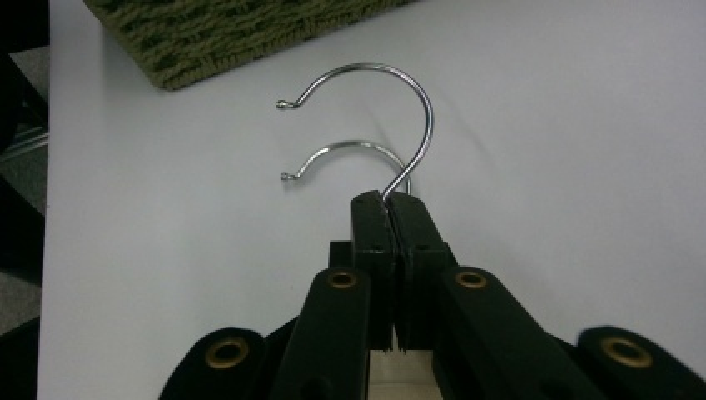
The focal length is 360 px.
The depth gap between the spot at column 655, row 270 and the farther spot at column 54, row 70 is 92 millimetres.
The spot at column 493, row 304 lies at roughly 63 millimetres from the camera.
Checking the spot at column 235, row 179 against the spot at column 616, row 209, the one with less depth is the spot at column 616, row 209.
When the spot at column 641, row 324 and the spot at column 337, row 350 are compared by camera distance, the farther is the spot at column 641, row 324.
